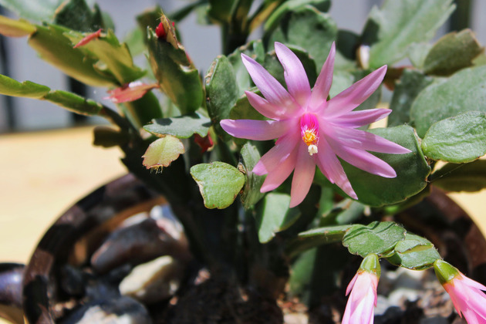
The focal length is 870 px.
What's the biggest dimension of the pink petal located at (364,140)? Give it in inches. 0.8 inches
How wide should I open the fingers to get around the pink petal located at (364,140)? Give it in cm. 0.4 centimetres
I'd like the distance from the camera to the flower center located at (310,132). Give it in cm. 19.8 centimetres
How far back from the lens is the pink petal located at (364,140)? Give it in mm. 199 millimetres
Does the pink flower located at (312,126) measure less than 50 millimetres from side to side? yes
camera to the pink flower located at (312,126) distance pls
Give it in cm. 20.1 centimetres
